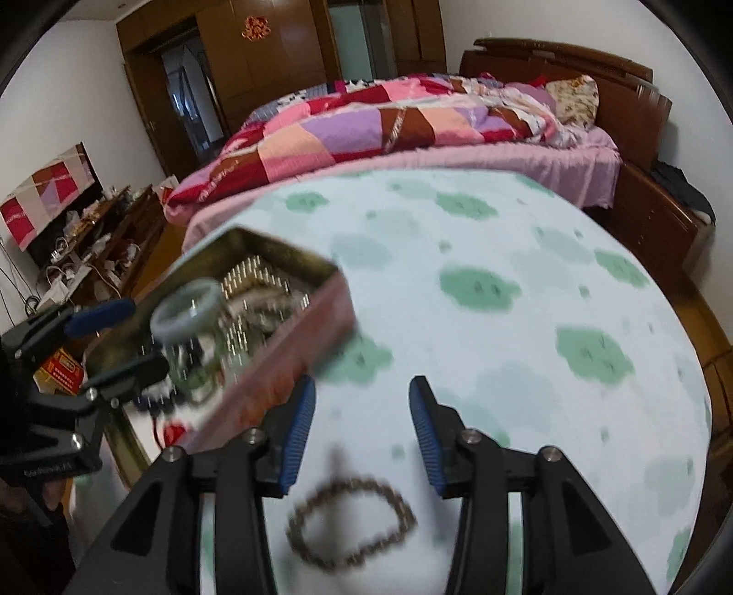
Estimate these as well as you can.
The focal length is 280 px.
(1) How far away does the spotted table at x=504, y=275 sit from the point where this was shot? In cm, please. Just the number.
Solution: 20.8
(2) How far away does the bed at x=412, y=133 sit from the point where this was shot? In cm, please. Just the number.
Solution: 76.3
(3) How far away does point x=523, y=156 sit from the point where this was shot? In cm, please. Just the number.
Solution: 77.5
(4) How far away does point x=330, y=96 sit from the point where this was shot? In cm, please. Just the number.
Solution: 92.4
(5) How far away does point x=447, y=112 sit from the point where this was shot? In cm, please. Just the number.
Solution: 80.3
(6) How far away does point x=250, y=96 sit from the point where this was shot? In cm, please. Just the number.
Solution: 222.3
